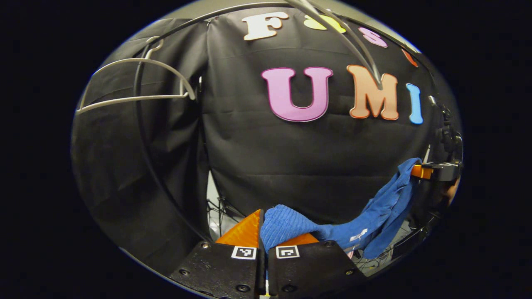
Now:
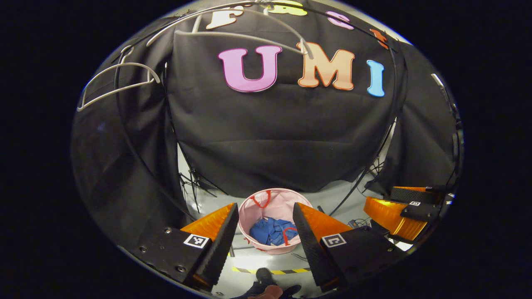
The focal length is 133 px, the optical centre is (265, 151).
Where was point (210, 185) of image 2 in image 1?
[237, 213]
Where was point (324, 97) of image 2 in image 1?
[371, 129]
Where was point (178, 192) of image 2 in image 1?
[202, 219]
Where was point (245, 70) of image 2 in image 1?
[292, 95]
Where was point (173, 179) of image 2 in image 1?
[198, 206]
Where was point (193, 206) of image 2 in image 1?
[215, 230]
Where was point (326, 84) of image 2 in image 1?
[375, 114]
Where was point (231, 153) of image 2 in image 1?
[269, 187]
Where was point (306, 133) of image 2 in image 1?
[352, 168]
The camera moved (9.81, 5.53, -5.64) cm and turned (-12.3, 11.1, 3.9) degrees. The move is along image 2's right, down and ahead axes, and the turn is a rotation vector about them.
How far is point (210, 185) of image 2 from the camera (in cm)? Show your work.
In image 1: (237, 213)
Lens distortion: too large to triangulate
Estimated depth ≈ 106.4 cm
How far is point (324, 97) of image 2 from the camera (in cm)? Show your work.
In image 1: (371, 129)
Lens distortion: too large to triangulate
Estimated depth ≈ 58.1 cm
